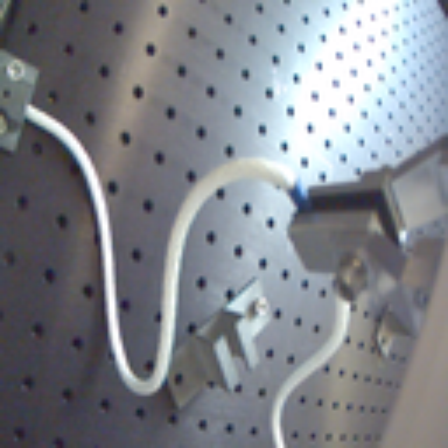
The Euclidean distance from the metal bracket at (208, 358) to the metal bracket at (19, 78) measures 6.8 in.
